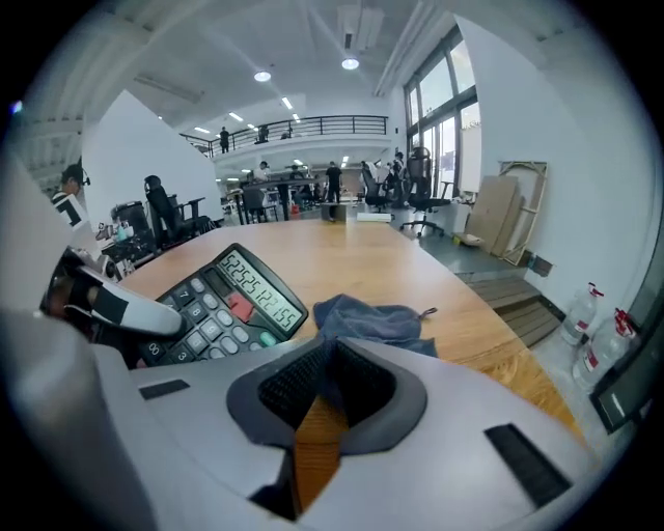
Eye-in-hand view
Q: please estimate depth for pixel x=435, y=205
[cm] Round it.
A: Close to 196 centimeters.
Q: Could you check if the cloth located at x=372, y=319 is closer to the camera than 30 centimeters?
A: Yes.
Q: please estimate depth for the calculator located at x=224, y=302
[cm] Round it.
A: Depth: 13 centimeters.
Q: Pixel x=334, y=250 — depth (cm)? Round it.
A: It's 41 centimeters away.
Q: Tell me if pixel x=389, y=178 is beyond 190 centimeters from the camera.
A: Yes.
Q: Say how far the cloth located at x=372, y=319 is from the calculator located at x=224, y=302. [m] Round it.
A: Roughly 0.15 meters.
